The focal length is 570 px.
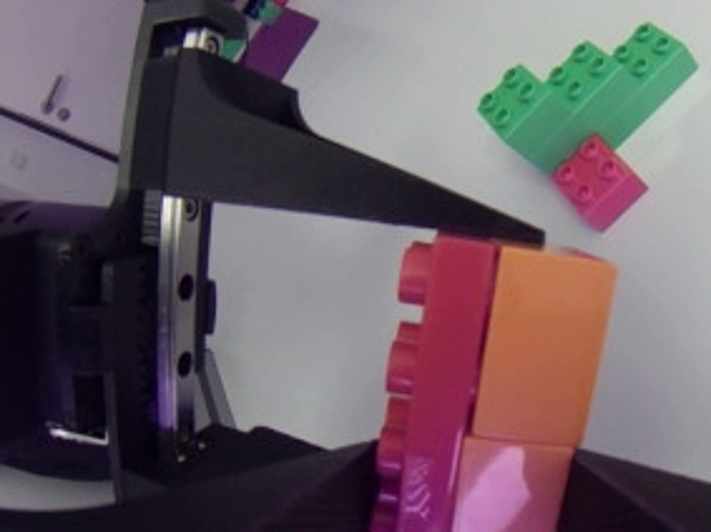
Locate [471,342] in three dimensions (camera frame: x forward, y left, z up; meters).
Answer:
(0.089, -0.018, -0.012)

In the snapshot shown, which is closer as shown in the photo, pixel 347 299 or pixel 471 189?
pixel 471 189

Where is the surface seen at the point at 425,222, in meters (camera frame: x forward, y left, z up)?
(0.108, -0.013, 0.008)

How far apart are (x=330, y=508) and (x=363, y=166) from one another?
0.202 feet

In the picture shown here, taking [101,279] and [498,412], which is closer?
[498,412]

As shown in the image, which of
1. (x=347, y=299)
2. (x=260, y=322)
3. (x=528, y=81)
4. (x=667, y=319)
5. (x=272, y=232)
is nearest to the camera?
(x=667, y=319)

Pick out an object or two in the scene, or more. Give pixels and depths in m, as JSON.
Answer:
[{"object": "green stepped duplo block", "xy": [584, 96], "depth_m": 0.236}]

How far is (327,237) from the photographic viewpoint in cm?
44.6

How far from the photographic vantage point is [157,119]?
0.384ft

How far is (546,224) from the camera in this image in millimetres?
278

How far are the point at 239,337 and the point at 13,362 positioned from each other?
0.407 meters

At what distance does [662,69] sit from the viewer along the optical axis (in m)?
0.229

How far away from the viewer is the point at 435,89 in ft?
1.309

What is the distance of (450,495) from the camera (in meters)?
0.090

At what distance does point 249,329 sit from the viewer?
505mm

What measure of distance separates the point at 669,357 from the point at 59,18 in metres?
2.747

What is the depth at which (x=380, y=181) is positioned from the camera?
0.107 meters

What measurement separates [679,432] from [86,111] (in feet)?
9.032
